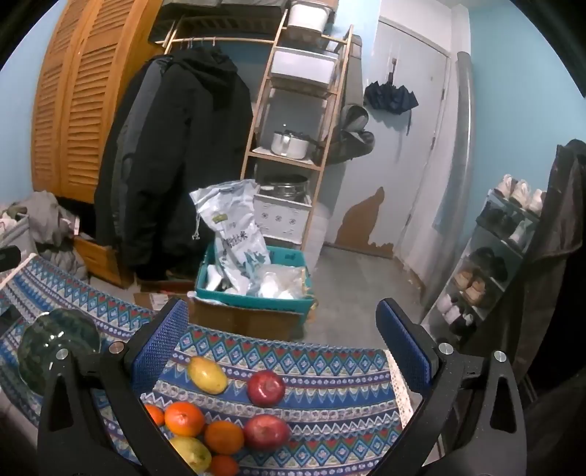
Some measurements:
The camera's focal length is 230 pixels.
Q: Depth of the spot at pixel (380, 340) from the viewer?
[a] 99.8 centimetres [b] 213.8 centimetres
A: a
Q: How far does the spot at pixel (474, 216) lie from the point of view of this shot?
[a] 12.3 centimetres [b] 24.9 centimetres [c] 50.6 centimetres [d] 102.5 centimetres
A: d
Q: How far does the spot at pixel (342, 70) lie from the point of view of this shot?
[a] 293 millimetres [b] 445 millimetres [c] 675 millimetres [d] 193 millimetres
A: c
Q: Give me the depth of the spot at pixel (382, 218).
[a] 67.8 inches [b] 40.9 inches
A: a
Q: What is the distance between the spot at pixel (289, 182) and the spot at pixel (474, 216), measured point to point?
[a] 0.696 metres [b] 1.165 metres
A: b
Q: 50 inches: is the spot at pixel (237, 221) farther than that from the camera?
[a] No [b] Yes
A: a
